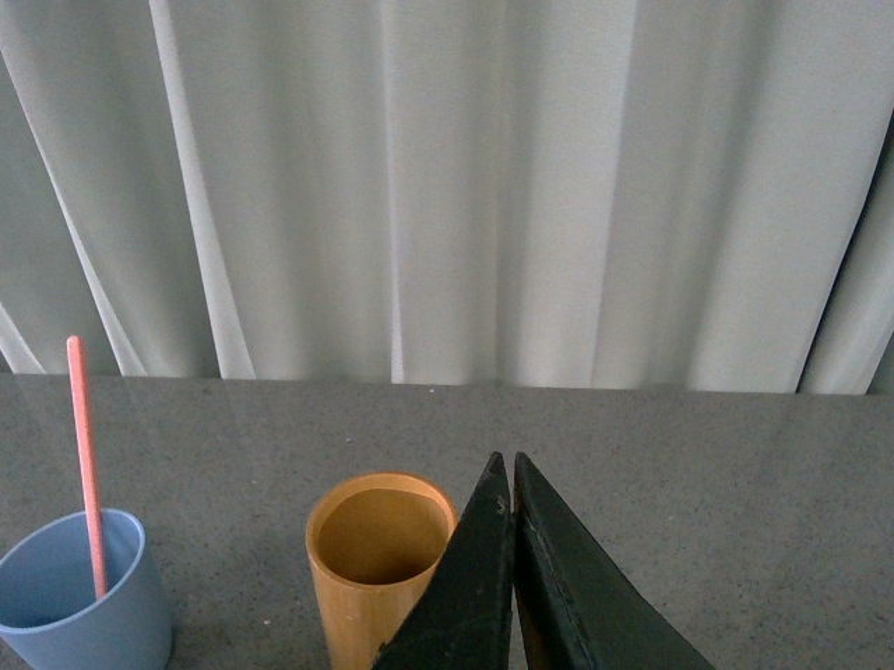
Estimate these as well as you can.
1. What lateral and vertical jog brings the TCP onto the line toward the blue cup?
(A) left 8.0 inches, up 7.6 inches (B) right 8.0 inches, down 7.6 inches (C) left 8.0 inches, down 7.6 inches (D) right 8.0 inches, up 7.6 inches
C
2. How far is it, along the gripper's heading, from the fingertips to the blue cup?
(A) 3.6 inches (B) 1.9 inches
A
